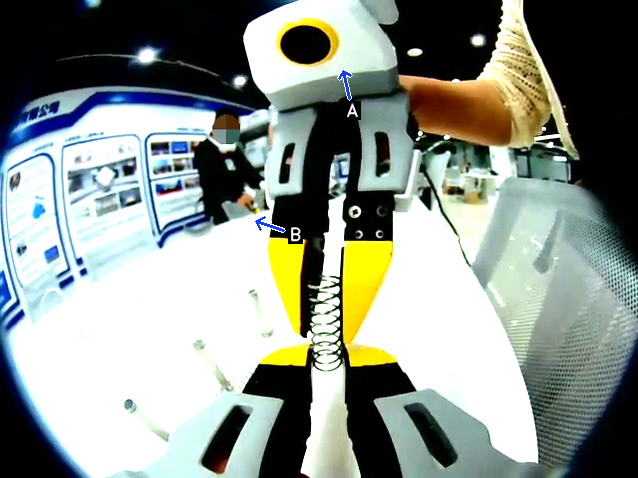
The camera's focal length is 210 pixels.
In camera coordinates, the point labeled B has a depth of 104.0 centimetres.
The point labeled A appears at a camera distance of 7.5 centimetres.
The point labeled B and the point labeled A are 102.5 centimetres apart.
